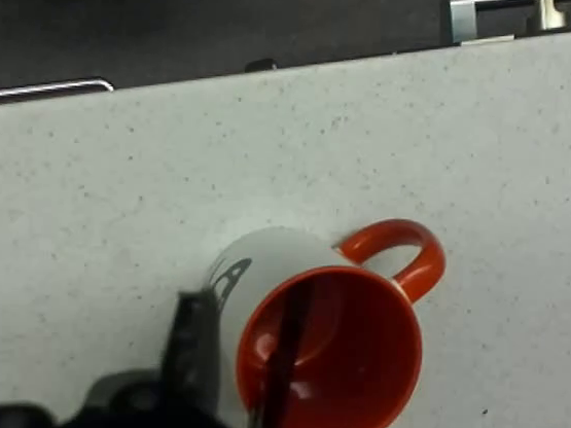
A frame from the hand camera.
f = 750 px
<question>Taking the surface at x=326, y=395 as the reference, how far behind it is the surface at x=215, y=11 in depth? No need to be exact.</question>
<answer>by 91 cm</answer>
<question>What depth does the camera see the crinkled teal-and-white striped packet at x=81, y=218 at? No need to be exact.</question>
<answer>This photo doesn't show any crinkled teal-and-white striped packet.</answer>
<question>How far is the surface at x=402, y=218 from where the picture was taken? No need to be exact.</question>
<answer>The depth is 39 cm.</answer>
<question>Is there a mug in this image?</question>
<answer>Yes</answer>
